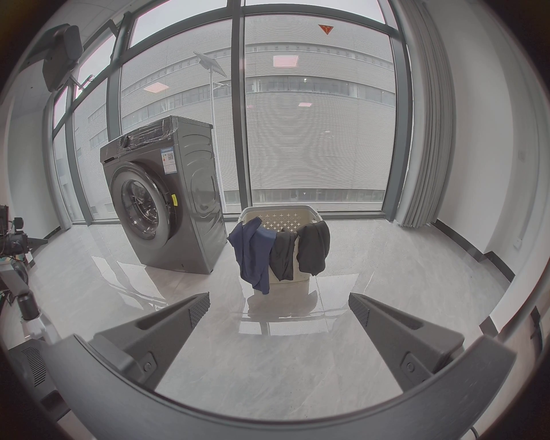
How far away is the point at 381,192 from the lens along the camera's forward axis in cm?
136.6

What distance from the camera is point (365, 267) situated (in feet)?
2.680

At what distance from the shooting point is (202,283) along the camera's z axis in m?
0.756

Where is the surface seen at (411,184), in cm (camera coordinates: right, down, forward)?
(122.9, -32.4, 103.4)

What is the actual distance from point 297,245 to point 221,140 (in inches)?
43.03

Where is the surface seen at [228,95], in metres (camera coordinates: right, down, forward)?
(-0.380, -1.016, 0.970)

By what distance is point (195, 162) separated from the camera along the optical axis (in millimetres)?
649

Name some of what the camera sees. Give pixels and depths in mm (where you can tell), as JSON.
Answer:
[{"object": "laundry basket", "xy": [281, 216], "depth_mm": 840}, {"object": "blue garment", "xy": [251, 252], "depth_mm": 584}, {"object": "washing machine", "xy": [165, 195]}]

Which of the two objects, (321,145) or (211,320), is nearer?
(211,320)

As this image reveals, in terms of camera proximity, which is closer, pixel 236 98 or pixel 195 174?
pixel 195 174

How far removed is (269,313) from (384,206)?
61.13 inches

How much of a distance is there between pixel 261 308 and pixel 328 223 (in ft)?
3.267

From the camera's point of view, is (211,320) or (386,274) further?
(386,274)

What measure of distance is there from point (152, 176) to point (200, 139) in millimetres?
318

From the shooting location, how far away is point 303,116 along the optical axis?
42.54 inches

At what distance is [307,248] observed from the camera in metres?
0.596

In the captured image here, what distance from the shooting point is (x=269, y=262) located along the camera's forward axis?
618 mm

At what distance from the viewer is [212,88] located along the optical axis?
0.937 metres
